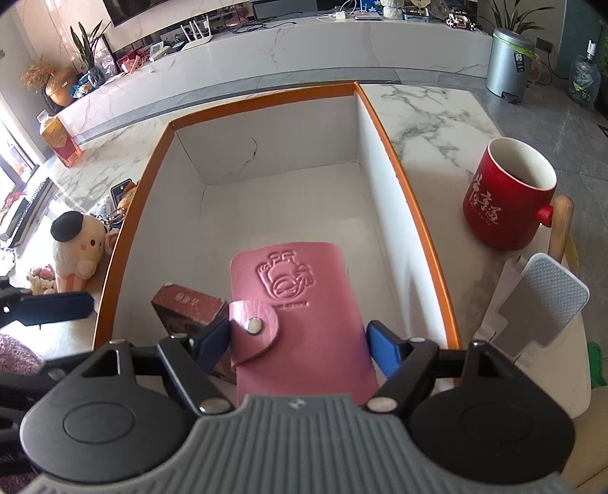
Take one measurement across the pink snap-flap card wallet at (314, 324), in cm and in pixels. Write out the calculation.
Real size ≈ 6.2 cm
Opposite edges: (231, 337), (361, 318)
Size in the image = √((361 - 231)² + (337 - 318)²) = 131 px
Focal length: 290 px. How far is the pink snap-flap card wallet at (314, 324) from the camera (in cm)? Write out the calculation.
Depth = focal length · real size / size in the image = 290 · 6.2 / 131 = 13.7 cm
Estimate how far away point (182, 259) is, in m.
0.287
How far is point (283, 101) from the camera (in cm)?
26.9
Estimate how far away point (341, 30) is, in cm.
116.4
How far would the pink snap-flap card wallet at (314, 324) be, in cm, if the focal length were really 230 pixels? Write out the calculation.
Depth = focal length · real size / size in the image = 230 · 6.2 / 131 = 10.9 cm
